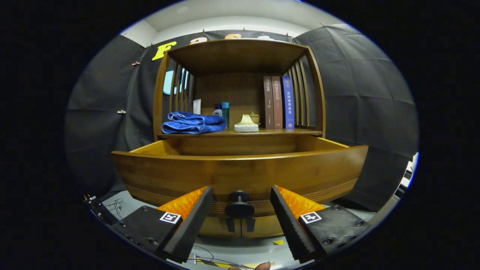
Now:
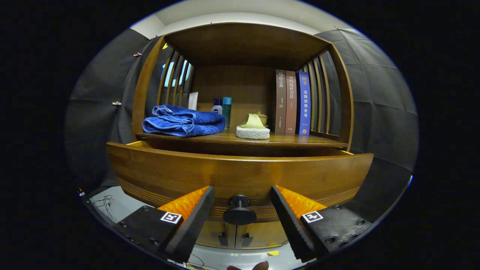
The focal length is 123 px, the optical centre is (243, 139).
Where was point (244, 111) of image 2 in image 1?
[240, 112]
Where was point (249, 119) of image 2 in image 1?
[243, 119]
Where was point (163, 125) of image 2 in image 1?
[181, 126]
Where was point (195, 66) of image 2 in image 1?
[195, 76]
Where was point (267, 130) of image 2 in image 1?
[256, 125]
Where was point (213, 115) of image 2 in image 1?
[216, 117]
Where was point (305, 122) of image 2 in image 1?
[290, 117]
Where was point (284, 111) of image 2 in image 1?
[272, 110]
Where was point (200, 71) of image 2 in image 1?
[200, 80]
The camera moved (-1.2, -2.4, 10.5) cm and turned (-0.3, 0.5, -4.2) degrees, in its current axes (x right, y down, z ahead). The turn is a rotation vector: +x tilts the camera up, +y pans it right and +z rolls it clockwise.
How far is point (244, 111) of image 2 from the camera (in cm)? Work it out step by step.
Same point in image 1: (240, 112)
Lens distortion: too large to triangulate
Depth ≈ 54.7 cm
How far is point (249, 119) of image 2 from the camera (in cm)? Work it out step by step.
Same point in image 1: (243, 119)
Lens distortion: small
With the camera's turn undone = (243, 119) rotated by (0.3, -0.5, 4.2) degrees = (243, 118)
Disparity in x = 243 − 249 = -6 px, too small to triangulate
Depth ≈ 26.2 cm
